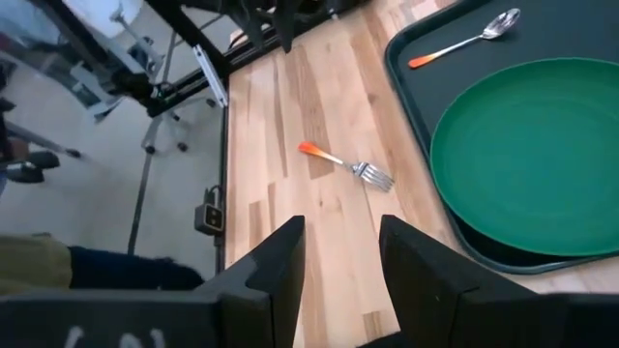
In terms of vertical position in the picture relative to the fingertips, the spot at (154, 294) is further down.
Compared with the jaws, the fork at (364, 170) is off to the right.
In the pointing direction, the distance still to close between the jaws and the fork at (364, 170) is 0.37 m.
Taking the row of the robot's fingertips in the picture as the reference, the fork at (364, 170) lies above it.
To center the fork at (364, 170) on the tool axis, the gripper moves 0.07 m to the right and 0.11 m down.
